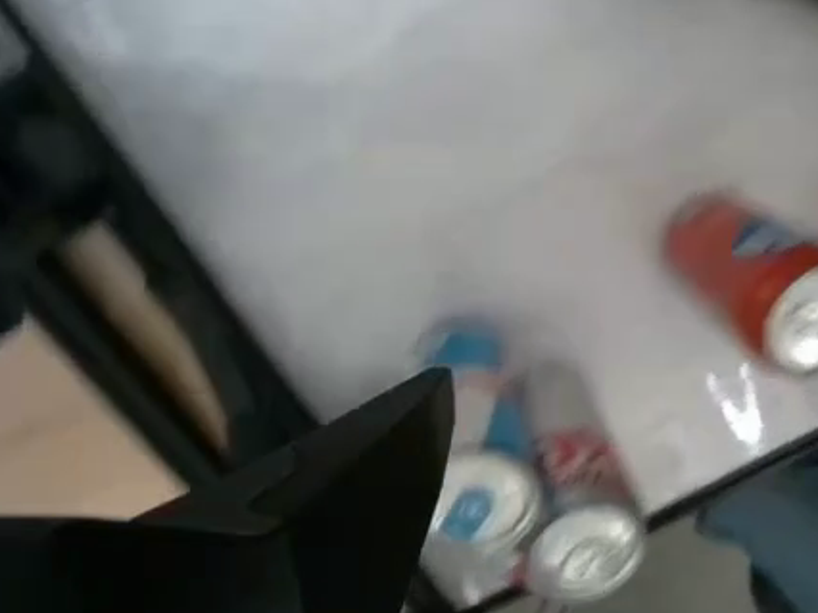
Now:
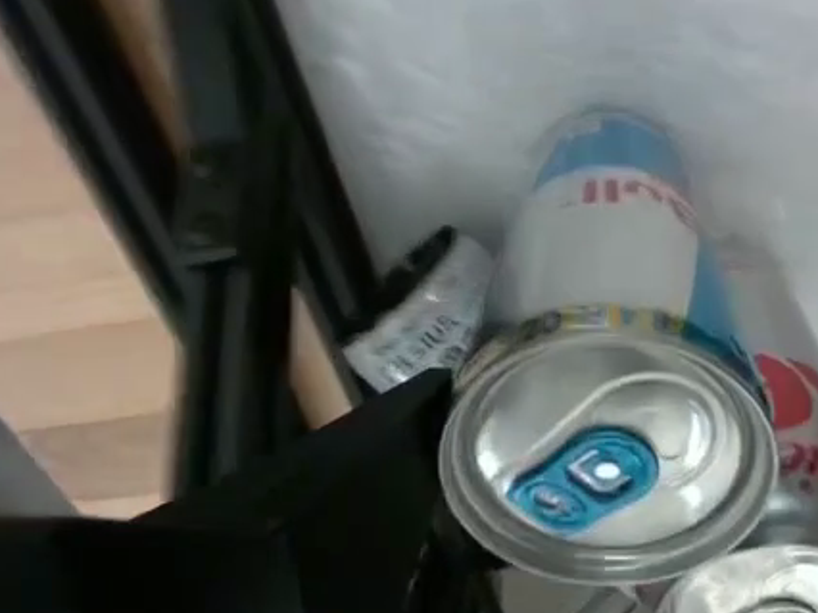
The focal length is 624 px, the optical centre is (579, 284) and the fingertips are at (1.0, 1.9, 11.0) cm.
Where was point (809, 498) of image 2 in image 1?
[585, 490]
